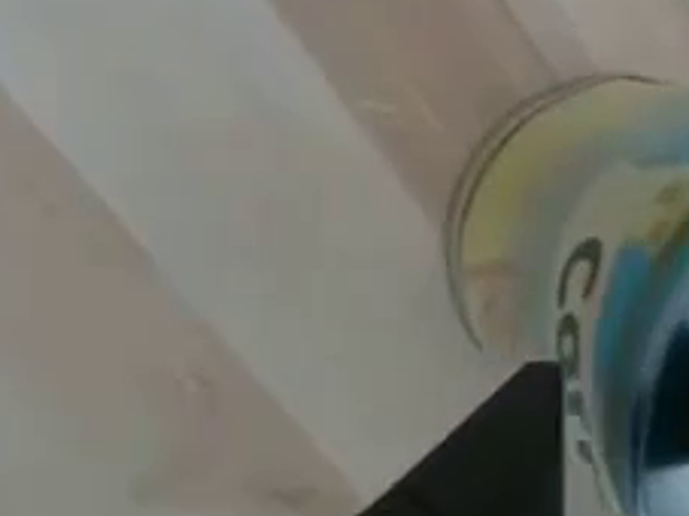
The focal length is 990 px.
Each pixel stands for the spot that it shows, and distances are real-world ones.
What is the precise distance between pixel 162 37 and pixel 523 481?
13.1cm

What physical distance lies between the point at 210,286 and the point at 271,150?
2.8 centimetres

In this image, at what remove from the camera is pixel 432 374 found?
19.8cm

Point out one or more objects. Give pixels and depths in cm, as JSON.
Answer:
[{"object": "upright yellow-labelled can", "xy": [575, 235], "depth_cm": 12.2}]

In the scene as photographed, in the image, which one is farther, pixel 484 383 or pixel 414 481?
pixel 484 383

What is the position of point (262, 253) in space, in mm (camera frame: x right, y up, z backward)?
(-14, 1, -192)

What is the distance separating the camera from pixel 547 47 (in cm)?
18.8

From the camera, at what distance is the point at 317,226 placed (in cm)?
19.1

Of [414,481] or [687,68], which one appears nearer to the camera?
[414,481]

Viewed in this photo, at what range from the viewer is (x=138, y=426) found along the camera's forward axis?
0.196 m

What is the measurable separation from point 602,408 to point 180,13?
114 millimetres

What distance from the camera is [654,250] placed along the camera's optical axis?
0.101 meters

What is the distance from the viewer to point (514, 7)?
0.186 m

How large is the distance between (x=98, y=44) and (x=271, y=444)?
80 millimetres

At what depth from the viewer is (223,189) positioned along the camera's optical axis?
189 millimetres

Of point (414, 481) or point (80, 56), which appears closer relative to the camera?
point (414, 481)

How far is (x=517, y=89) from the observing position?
0.619 feet

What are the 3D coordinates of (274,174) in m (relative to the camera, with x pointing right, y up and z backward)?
(-0.012, 0.015, -0.189)
